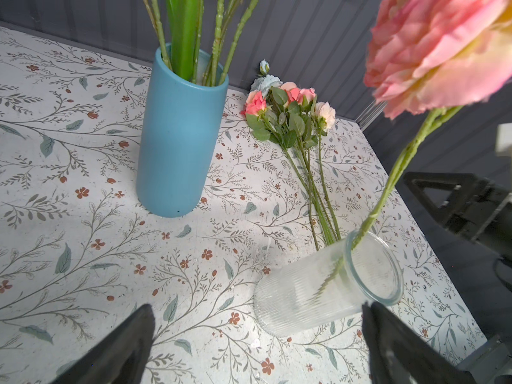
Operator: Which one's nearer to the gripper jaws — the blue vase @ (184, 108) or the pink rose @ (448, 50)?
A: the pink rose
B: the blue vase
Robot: A: the pink rose
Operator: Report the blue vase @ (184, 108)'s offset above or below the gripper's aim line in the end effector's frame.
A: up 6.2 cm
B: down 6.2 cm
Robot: A: up 6.2 cm
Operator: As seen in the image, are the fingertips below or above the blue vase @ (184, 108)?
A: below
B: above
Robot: A: below
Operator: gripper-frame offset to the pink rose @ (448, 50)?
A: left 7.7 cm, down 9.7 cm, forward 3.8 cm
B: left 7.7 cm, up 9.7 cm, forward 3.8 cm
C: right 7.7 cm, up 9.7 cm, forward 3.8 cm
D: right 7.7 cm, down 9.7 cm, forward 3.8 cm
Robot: C: right 7.7 cm, up 9.7 cm, forward 3.8 cm
